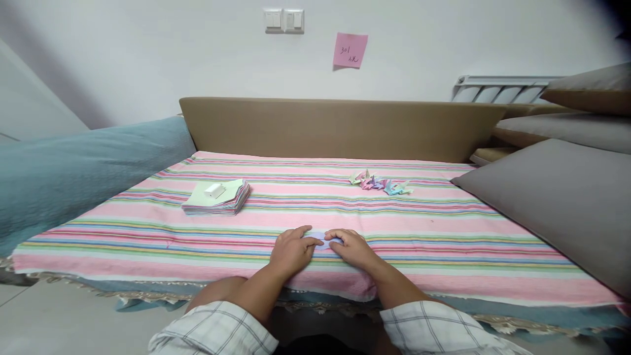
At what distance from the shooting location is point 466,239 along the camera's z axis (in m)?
0.389

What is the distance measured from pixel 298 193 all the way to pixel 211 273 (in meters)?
0.344

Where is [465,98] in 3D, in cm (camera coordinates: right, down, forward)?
(80.2, -54.4, 81.2)

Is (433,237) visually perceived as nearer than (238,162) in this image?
Yes

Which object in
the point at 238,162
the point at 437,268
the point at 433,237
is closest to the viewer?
the point at 437,268

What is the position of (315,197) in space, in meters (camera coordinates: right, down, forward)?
(0.022, 0.087, 0.533)

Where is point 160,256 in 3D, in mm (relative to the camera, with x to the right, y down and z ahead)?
(-320, 223, 339)

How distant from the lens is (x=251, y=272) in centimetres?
32.6

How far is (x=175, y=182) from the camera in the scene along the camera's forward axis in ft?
1.966

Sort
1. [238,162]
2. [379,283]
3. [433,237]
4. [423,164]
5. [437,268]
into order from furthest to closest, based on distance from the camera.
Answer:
[423,164] > [238,162] > [433,237] > [437,268] > [379,283]

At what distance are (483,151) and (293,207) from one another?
93.2cm

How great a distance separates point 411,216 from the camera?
0.447m

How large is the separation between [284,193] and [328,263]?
30.3 cm

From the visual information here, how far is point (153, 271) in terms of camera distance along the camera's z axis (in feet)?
1.111

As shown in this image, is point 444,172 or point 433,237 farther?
point 444,172

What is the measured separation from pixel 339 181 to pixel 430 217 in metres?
0.327

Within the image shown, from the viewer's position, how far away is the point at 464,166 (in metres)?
0.804

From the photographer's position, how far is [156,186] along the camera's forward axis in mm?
570

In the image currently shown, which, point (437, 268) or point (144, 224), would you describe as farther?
point (144, 224)

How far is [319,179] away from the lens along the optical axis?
65.7cm

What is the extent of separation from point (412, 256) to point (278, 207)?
1.199ft

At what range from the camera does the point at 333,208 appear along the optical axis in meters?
0.480

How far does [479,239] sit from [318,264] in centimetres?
40.9
